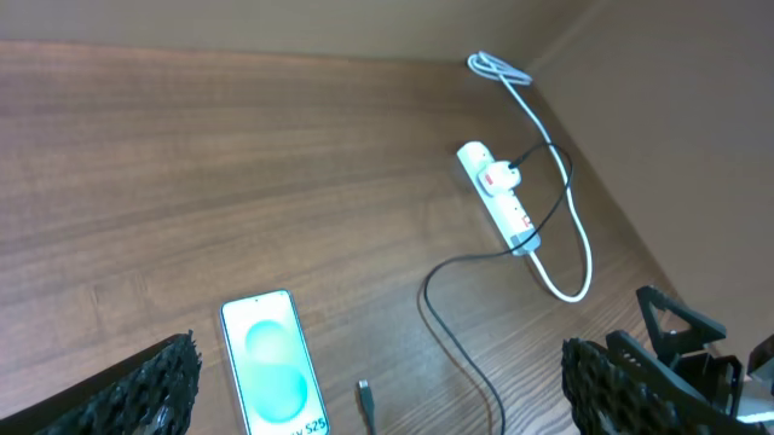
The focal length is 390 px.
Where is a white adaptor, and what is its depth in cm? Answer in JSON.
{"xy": [496, 179], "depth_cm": 61.4}
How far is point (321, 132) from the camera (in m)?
0.551
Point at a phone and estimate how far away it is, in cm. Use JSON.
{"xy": [278, 388], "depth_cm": 36.3}
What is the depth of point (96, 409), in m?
0.063
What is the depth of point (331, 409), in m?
0.383
